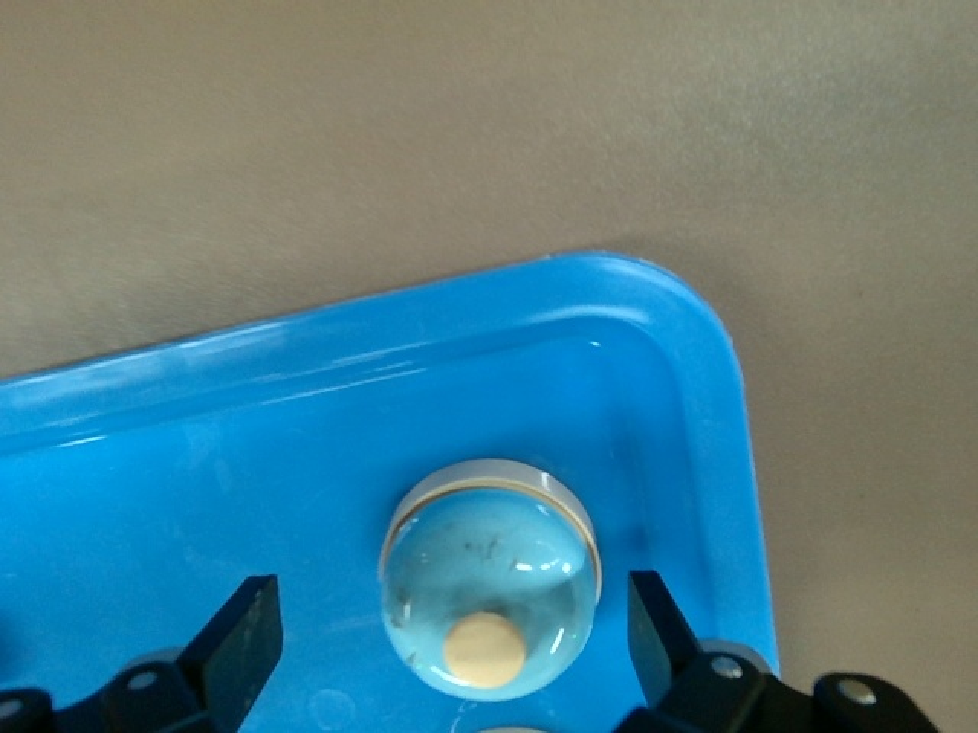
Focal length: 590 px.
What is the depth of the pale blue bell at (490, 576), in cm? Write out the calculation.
True span ≈ 6.3 cm
Opposite edges: (477, 460), (504, 700)
Apparent span = √((504 - 477)² + (700 - 460)²) = 242 px
Distance from the camera = focal length × true span / apparent span = 590 × 6.3 / 242 = 15.4 cm
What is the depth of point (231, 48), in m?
0.157
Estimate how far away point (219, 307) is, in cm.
17.4
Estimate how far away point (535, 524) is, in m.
0.149
